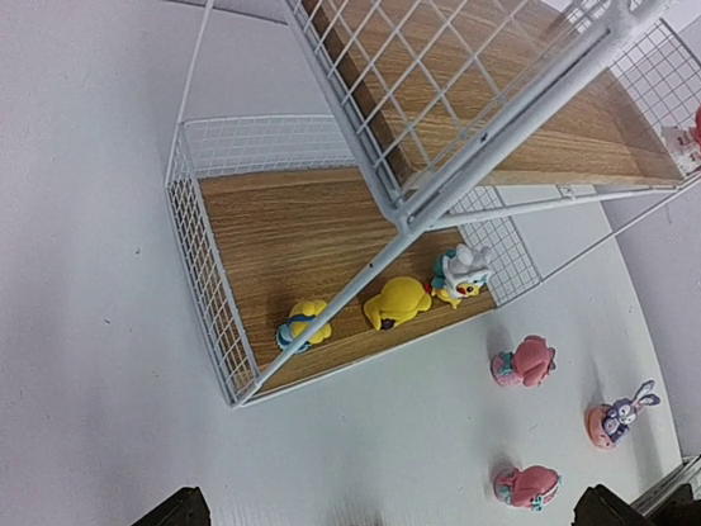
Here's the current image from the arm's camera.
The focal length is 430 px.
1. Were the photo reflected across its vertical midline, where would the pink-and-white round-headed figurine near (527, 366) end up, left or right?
left
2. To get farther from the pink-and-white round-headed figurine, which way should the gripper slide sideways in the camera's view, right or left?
left
